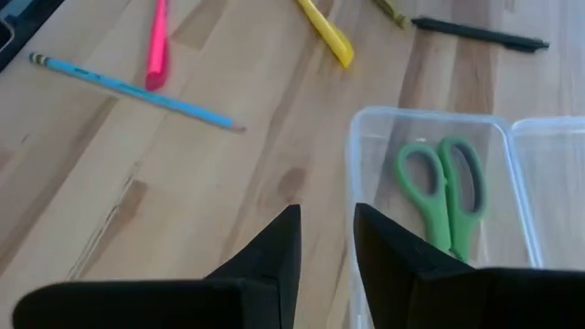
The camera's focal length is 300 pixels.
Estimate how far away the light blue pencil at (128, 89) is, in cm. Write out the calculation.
True span ≈ 18.6 cm
Endpoints: (29, 56), (245, 128)
Span in the image = √((245 − 29)² + (128 − 56)²) = 228 px
Distance = focal length × true span ÷ span in the image = 300 × 18.6 ÷ 228 = 24.5 cm
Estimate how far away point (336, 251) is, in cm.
21.8
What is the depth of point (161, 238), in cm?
20.8
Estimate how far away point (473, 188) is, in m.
0.242
